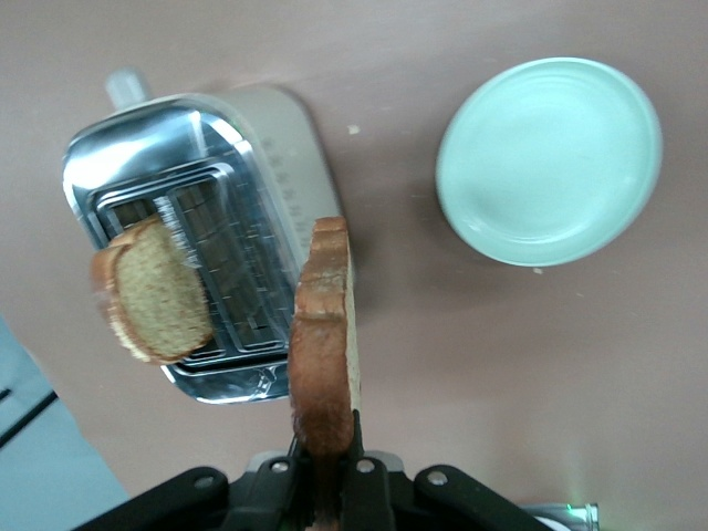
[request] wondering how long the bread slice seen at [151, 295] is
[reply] ~10 cm
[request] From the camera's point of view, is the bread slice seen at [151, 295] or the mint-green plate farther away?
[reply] the mint-green plate
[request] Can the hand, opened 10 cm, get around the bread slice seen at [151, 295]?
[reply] yes
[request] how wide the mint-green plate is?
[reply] ~20 cm
